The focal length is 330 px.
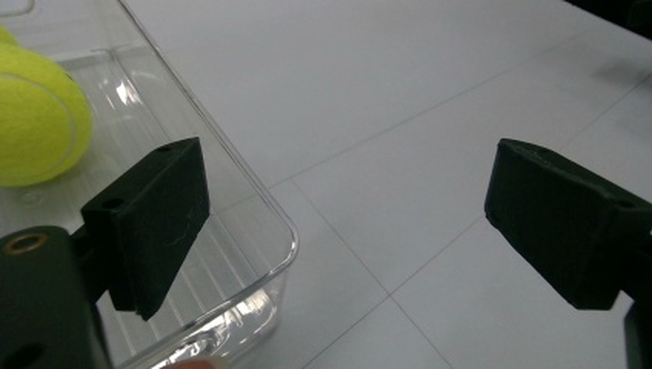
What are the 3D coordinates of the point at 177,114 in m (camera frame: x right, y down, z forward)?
(-0.102, -0.048, 0.229)

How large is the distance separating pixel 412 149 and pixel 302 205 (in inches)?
3.87

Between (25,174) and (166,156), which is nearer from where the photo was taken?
(166,156)

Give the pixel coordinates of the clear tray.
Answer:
(254, 223)

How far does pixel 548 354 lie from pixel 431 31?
1.077 ft

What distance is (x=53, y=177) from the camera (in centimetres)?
16.7

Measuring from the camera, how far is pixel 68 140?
159 millimetres

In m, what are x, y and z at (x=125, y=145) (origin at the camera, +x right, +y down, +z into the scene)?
(-0.124, -0.024, 0.205)

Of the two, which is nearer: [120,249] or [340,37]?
[120,249]

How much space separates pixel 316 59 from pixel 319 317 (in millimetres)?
225

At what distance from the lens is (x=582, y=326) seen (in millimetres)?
181

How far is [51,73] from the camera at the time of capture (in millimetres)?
154

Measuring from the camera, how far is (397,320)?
0.167m

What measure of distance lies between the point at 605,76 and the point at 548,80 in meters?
0.089

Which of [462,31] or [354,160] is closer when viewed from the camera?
[354,160]

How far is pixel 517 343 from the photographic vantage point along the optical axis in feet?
0.555

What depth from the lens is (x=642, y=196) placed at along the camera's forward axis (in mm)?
255

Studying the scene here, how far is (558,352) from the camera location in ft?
0.556
